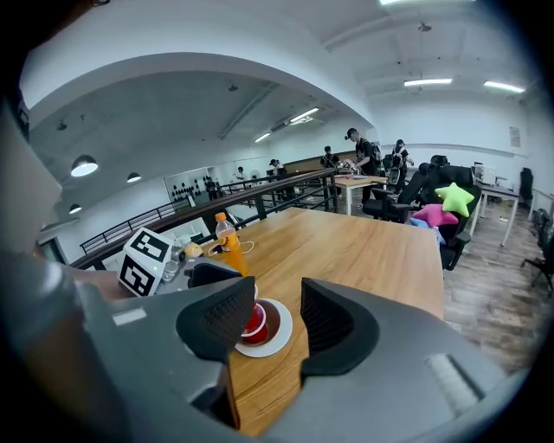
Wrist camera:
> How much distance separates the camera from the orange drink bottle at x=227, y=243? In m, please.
0.39 metres
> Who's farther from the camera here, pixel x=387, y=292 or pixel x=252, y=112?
pixel x=252, y=112
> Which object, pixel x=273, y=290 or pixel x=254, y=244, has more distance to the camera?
pixel x=254, y=244
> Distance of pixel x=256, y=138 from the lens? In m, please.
6.03 metres
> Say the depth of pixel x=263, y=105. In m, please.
3.71 metres
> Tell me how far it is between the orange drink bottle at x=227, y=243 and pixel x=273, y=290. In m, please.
0.21 metres
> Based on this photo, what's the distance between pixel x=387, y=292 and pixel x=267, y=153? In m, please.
7.09 metres
